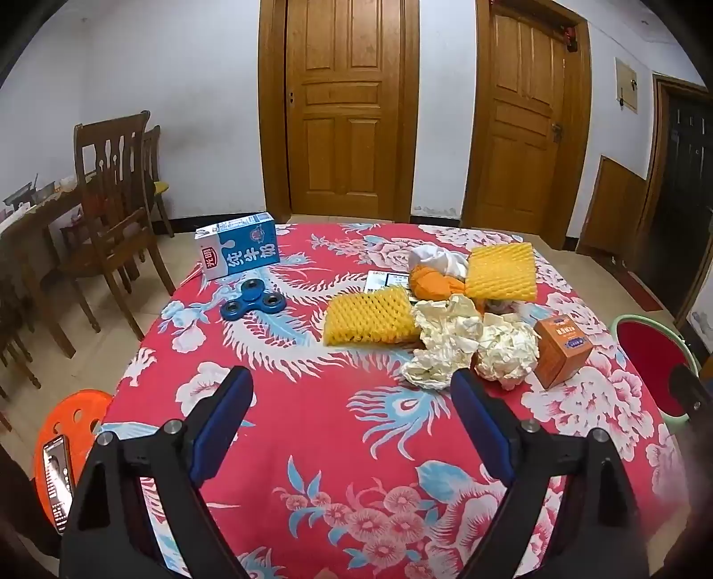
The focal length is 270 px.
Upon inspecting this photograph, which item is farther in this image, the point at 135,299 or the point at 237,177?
the point at 237,177

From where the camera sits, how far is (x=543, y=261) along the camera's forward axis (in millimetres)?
392

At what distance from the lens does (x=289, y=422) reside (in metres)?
0.182

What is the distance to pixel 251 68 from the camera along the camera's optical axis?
1.189m

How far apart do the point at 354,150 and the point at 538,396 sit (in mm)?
1908

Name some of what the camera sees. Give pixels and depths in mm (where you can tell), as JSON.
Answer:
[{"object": "orange box", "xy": [562, 349], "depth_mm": 173}, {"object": "yellow foam net", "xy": [370, 316]}, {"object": "blue fidget spinner", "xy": [254, 303], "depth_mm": 282}, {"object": "floral tablecloth", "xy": [311, 445], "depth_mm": 167}]

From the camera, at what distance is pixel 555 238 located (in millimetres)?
1761

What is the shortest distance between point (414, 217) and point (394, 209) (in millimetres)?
187

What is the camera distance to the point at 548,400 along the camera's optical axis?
182 mm

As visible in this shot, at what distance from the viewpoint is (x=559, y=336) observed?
0.184 meters

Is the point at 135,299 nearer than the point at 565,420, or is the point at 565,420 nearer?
the point at 565,420

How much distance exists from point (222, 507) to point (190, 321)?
0.205m

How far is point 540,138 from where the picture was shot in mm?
1488

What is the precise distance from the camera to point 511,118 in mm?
1439

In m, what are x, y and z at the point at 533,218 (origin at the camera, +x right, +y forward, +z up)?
(1.524, 1.889, 0.644)

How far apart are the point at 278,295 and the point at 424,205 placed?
5.400 feet

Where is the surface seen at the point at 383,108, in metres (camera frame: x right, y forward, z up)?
(0.204, 1.521, 1.243)

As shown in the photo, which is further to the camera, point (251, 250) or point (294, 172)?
point (294, 172)
